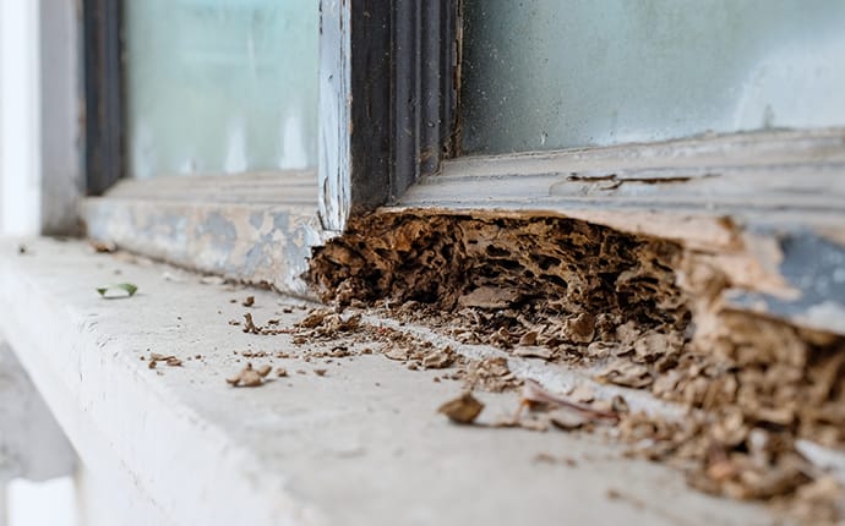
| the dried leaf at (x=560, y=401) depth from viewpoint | 40 cm |
